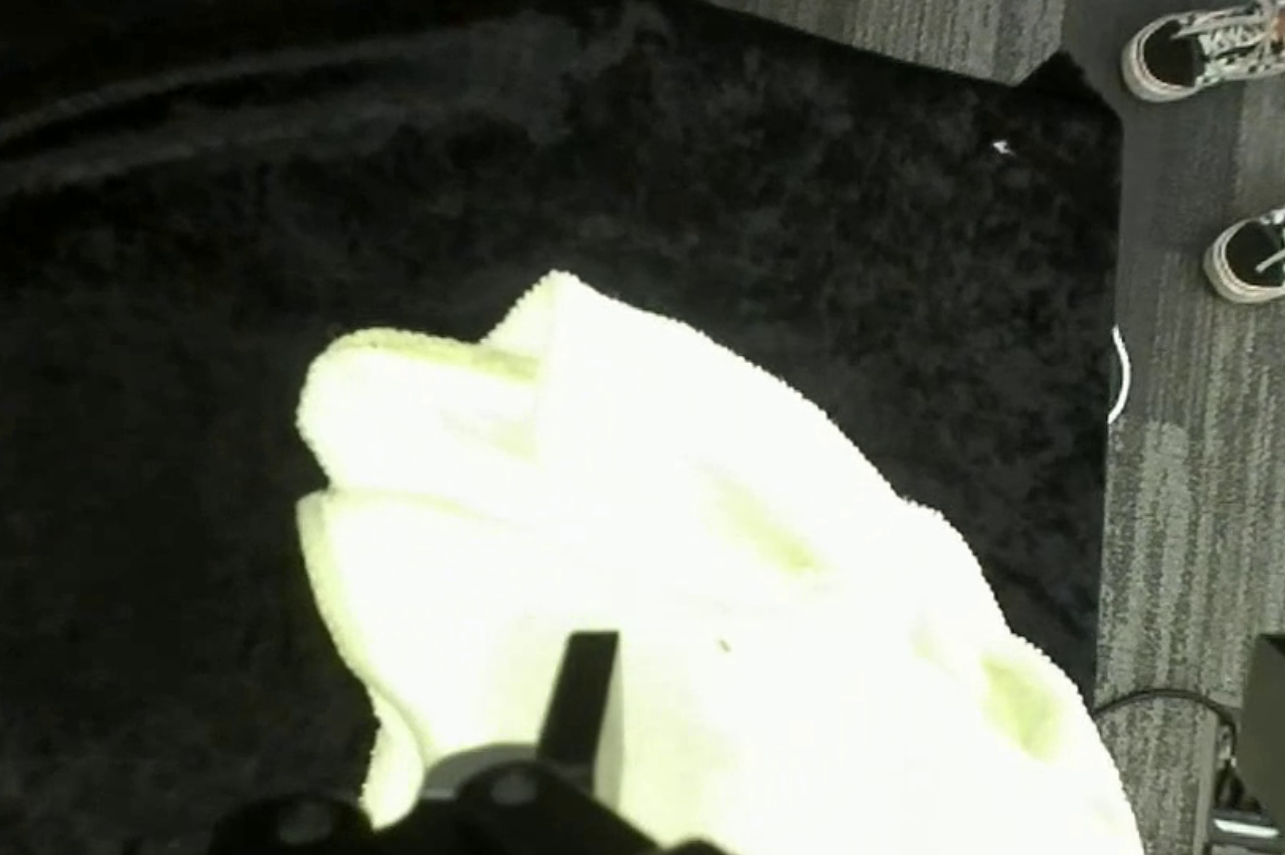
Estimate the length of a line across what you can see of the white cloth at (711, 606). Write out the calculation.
Physical span ~ 15.6 cm
Edges: (300, 508), (1078, 695)
Span in pixels = sqrt((1078 - 300)**2 + (695 - 508)**2) = 800 px
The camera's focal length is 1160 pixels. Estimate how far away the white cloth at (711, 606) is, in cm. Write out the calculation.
Distance = focal length * physical span / span in pixels = 1160 * 15.6 / 800 = 22.6 cm
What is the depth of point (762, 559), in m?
0.227
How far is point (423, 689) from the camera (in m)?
0.196
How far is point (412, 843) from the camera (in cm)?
11.3
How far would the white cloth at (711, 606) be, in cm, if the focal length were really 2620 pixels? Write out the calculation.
Distance = focal length * physical span / span in pixels = 2620 * 15.6 / 800 = 51.1 cm
